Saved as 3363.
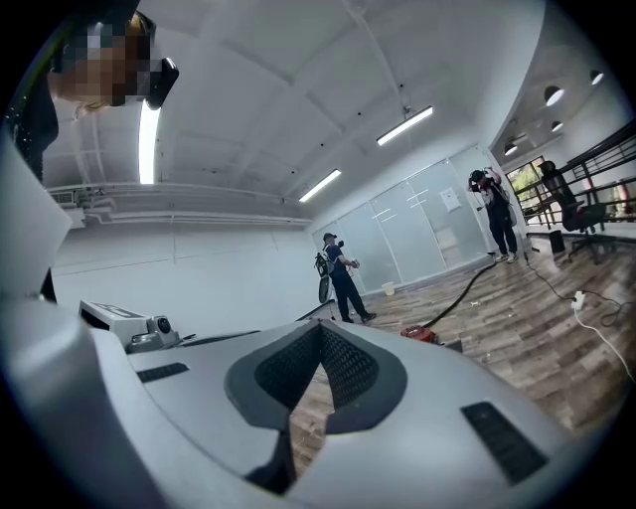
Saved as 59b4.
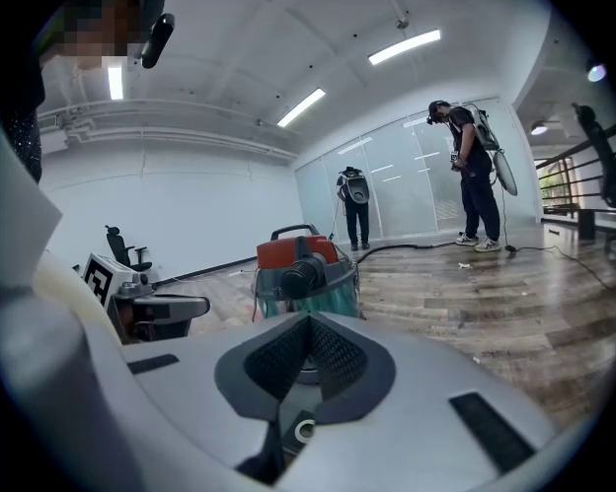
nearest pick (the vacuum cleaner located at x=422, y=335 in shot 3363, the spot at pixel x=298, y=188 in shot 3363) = vacuum cleaner located at x=422, y=335 in shot 3363
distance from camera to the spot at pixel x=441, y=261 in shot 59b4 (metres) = 1.09
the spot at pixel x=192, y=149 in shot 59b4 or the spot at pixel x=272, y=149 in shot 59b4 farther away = spot at pixel x=272, y=149 in shot 59b4
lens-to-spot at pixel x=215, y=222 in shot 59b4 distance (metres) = 3.06
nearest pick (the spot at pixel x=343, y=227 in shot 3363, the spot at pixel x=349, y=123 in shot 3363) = spot at pixel x=349, y=123 in shot 3363
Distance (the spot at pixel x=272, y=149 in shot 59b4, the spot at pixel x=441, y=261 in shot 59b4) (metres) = 4.32
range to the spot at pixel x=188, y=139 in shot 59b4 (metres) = 2.18
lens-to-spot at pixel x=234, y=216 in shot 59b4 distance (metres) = 3.36
